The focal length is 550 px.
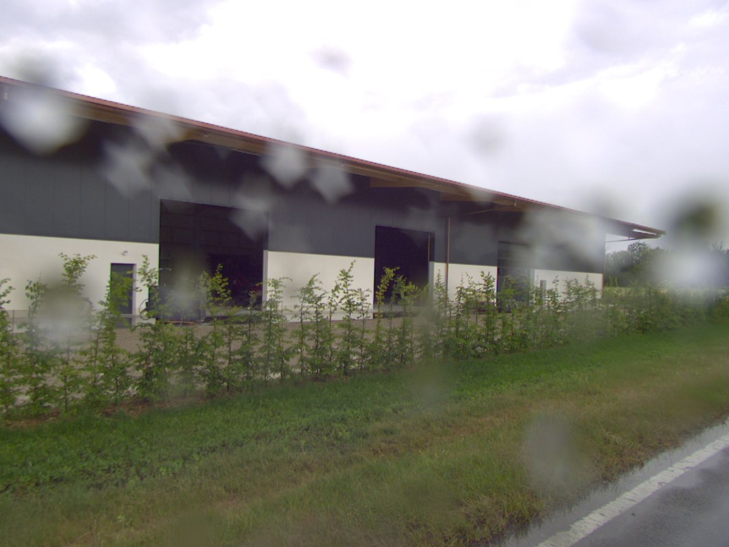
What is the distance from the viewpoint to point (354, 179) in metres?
32.3

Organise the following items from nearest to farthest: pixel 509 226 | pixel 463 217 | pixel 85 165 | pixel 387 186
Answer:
pixel 85 165 → pixel 387 186 → pixel 463 217 → pixel 509 226

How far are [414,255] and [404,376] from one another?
61.4 meters

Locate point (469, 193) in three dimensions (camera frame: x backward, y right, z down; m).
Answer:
(-36.44, 6.74, -4.96)

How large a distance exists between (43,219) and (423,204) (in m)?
23.4

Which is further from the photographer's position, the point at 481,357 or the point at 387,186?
the point at 387,186

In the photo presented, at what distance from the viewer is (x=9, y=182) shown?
1939cm

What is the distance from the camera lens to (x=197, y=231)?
4836cm

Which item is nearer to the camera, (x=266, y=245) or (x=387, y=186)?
(x=266, y=245)

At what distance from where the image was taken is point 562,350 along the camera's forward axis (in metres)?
13.8

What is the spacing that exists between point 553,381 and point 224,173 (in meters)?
19.9

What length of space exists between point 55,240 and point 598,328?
19623 millimetres

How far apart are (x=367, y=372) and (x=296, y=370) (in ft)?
4.32

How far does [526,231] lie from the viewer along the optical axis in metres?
46.4

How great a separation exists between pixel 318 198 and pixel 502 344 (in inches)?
747

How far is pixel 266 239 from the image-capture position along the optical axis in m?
28.0

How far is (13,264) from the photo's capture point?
1948 cm

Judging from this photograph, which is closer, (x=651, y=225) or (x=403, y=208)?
(x=403, y=208)

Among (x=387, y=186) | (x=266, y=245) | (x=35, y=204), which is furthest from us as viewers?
(x=387, y=186)

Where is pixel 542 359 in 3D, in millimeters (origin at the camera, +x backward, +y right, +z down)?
(-12771, 4019, 1869)

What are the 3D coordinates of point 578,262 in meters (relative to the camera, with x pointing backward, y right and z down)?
(-53.29, 19.97, -1.01)

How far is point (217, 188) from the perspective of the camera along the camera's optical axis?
84.3ft

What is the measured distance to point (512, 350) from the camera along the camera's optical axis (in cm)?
1338
